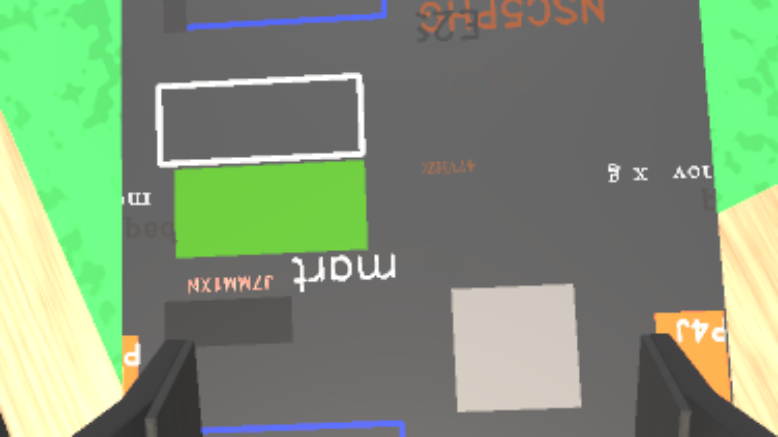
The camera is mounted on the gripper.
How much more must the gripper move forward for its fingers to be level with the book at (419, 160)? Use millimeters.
66
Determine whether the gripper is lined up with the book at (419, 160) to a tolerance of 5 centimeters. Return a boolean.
True
